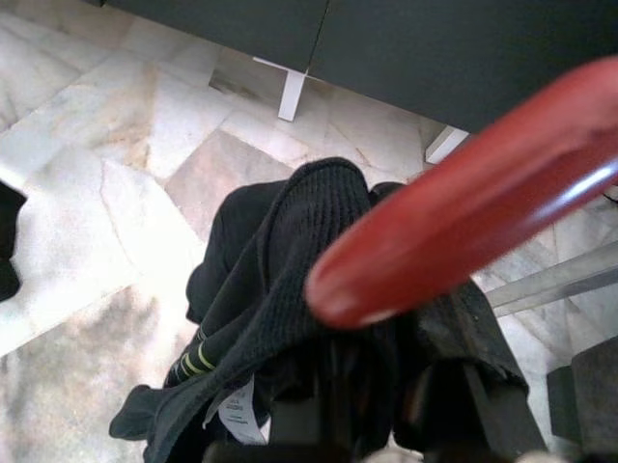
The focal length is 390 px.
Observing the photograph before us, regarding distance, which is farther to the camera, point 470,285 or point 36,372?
point 36,372

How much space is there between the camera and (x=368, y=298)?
7.4cm

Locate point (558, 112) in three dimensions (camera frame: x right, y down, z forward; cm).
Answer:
(4.4, -2.0, 7.0)

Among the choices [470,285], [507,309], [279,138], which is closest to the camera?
[470,285]

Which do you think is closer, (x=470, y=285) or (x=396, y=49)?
(x=470, y=285)

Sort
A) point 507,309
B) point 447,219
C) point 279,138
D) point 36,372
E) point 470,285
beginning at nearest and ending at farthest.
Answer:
point 447,219, point 470,285, point 507,309, point 36,372, point 279,138

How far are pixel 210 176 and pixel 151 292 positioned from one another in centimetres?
27.5

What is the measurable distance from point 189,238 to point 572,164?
76.3 centimetres

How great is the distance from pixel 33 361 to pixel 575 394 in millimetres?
976

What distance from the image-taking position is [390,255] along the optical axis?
7.3 centimetres

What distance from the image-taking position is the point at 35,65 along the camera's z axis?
863 millimetres

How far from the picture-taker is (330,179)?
8.7 cm

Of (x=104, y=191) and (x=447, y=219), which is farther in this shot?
(x=104, y=191)

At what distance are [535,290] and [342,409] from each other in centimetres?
33.3

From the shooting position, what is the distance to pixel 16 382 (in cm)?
60.7

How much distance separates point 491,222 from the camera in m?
0.069

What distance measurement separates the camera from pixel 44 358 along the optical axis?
63.0cm

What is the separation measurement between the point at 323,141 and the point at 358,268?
0.910 metres

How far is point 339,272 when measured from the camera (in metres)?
0.076

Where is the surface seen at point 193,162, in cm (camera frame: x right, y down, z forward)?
(-25.0, -13.9, 85.0)

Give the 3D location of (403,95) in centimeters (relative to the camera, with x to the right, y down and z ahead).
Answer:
(17.4, -24.3, 72.8)

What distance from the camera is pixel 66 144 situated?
2.623 ft

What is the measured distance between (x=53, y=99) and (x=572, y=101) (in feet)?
3.283
